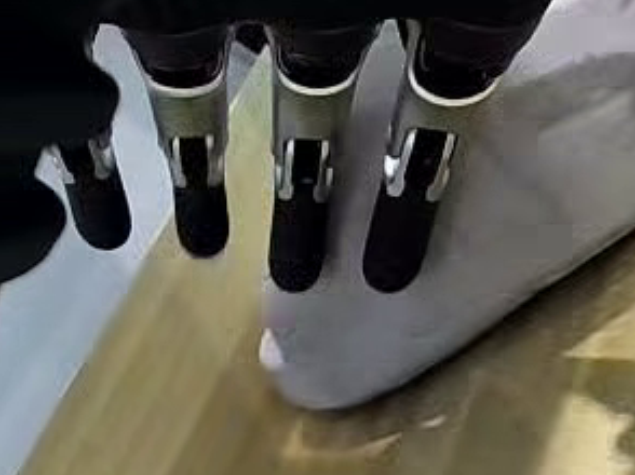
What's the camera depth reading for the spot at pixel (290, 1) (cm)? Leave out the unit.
8.0
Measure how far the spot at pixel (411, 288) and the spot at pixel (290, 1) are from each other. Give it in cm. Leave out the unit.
9.7
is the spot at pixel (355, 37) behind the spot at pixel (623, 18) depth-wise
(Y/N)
N
